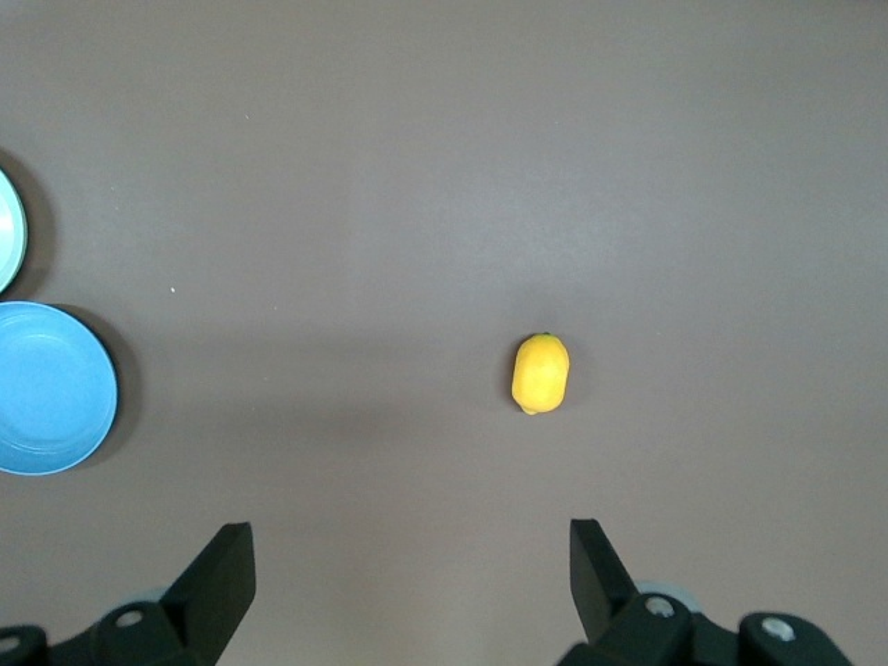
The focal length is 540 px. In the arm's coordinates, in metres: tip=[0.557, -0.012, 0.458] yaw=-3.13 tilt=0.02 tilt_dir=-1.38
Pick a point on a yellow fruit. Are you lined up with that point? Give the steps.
Yellow fruit: at (541, 361)
Going straight down, the gripper lands at: (435, 349)
Gap right in the picture ≈ 0.112 m
Gap up in the picture ≈ -0.008 m
Picture right, in the arm's axes = (cos(yaw), sin(yaw)) = (cos(-3.13), sin(-3.13)) = (-1.000, -0.012)
Picture up, in the arm's axes = (-sin(yaw), cos(yaw)) = (0.012, -1.000)
Move = gap right · picture right + gap up · picture up = 0.112 · (-1.000, -0.012) + (-0.008) · (0.012, -1.000) = (-0.112, 0.007) m
Target = tip + move = (0.557, -0.012) + (-0.112, 0.007) = (0.445, -0.005) m
Distance to move = √((-0.112)² + 0.007²) = 0.112 m
Lined up (within 0.02 m)? 0.112 ≥ 0.02, so no
